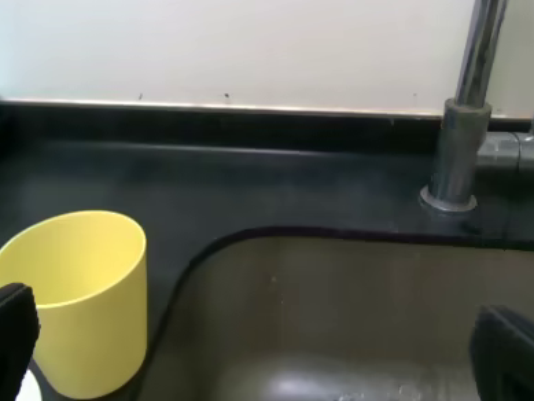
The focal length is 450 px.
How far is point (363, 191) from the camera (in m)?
0.429
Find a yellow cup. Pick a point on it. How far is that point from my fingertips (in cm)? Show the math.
Where the fingertips would meet: pixel (254, 320), depth ≈ 9.7 cm
Yellow cup: pixel (77, 257), depth ≈ 26.8 cm
Ahead = object depth - fingertip depth = 26.8 - 9.7 = 17.1 cm
Right of the fingertips ≈ -10.5 cm
Down from the fingertips ≈ 2.3 cm
Distance = sqrt(ahead^2 + right^2 + down^2) = sqrt(17.1^2 + (-10.5)^2 + 2.3^2) = 20.2 cm
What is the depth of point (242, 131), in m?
0.498
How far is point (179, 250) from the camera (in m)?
0.360
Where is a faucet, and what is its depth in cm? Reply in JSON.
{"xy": [472, 147], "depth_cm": 37.3}
